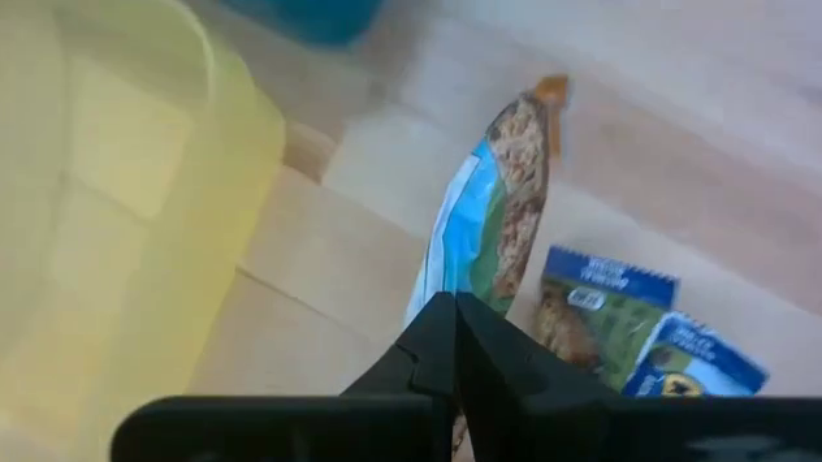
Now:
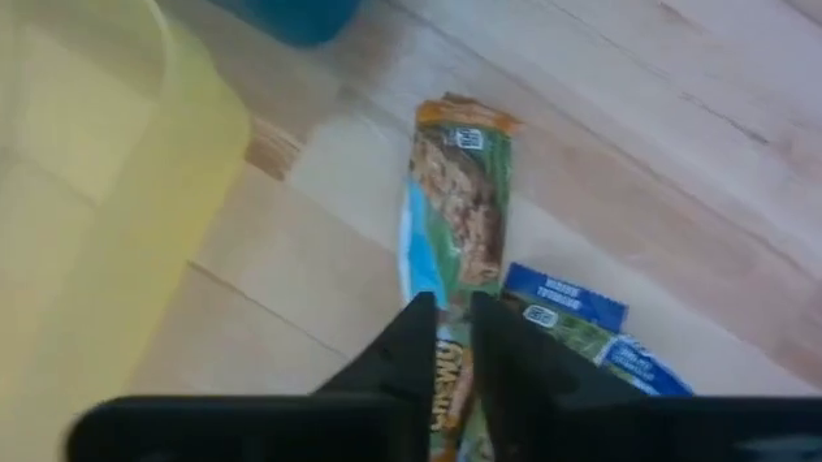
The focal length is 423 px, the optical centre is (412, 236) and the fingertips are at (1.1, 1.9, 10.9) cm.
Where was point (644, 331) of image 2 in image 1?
[701, 306]
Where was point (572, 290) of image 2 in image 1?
[617, 270]
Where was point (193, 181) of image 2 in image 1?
[234, 189]
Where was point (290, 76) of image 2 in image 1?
[317, 77]
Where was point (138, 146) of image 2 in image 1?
[182, 161]
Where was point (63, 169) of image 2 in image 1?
[114, 189]
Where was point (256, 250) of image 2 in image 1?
[298, 251]
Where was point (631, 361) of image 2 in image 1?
[688, 340]
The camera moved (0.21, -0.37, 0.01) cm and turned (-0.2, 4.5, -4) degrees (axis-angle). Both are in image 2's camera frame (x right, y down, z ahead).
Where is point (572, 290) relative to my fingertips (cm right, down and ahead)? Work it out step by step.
Match in image 1: (617, 270)
Lens distortion: small
Corrected for the turn = (617, 270) rotated by (0.2, -4.5, 4) degrees = (575, 280)
Parallax in y = 280 - 290 = -10 px
Pixels from centre = 280 - 236 = 44 px
Depth = (focal length * move down - pixels from centre * move ahead) / parallax = (423 * (-0.37) - 44 * 0.01) / (-10) = (-156.51 - 0.44) / (-10) = -156.95 / (-10) = 15.7 cm
Right of the camera = (x - centre x) * depth / focal length = (572 - 412) * 15.7 / 423 = 5.9 cm
Down from the camera = (y - centre y) * depth / focal length = (290 - 236) * 15.7 / 423 = 2.0 cm
Offset = (right, down, depth) - fingertips = (5.9, 2.0, 15.7) - (1.1, 1.9, 10.9) = (4.8, 0.1, 4.8) cm
Is that point where the fingertips would close? no
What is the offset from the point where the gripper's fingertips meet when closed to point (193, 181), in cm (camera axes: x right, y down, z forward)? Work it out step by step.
Match in image 1: (234, 189)
Lens distortion: small
Corrected for the turn = (234, 189) rotated by (0.2, -4.5, 4) degrees = (197, 172)
Parallax in y = 172 - 181 = -9 px, too small to triangulate
Depth by eye ≈ 16.0 cm
Right of the camera = (x - centre x) * depth / focal length = (193 - 412) * 16.0 / 423 = -8.3 cm
Down from the camera = (y - centre y) * depth / focal length = (181 - 236) * 16.0 / 423 = -2.1 cm
Offset = (right, down, depth) - fingertips = (-8.3, -2.1, 16.0) - (1.1, 1.9, 10.9) = (-9.4, -4.0, 5.1) cm
Is that point where the fingertips would close? no
